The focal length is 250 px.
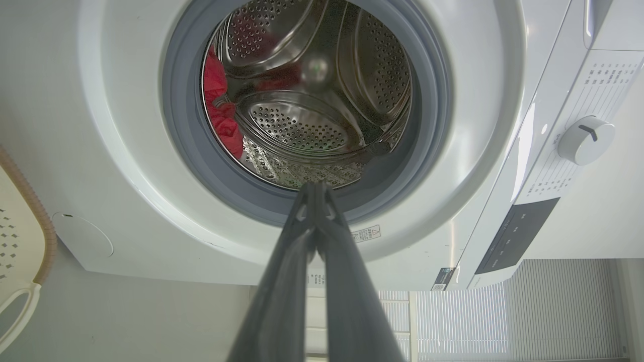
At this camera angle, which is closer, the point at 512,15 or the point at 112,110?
the point at 512,15

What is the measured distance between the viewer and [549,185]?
1.077ft

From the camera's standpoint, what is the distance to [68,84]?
10.91 inches

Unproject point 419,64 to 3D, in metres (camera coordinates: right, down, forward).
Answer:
(0.106, -0.117, 0.261)

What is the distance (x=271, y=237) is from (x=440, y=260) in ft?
0.920

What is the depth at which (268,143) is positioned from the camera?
740mm

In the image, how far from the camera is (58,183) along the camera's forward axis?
36.1 cm

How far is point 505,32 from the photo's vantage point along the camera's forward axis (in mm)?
236

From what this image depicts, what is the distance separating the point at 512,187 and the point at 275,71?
563mm

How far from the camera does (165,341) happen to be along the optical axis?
0.759 meters

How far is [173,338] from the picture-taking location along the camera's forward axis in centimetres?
79.1

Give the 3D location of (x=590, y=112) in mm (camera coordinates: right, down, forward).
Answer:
(310, -71, 268)

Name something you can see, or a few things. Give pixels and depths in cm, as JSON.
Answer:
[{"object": "white knob", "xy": [586, 141], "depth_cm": 27.0}]

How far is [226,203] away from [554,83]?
0.436m

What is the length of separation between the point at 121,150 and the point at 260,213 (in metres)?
0.210

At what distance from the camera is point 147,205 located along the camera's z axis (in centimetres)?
37.0

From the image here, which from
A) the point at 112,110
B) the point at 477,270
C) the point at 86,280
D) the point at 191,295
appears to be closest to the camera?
the point at 112,110

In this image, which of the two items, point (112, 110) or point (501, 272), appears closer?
point (112, 110)
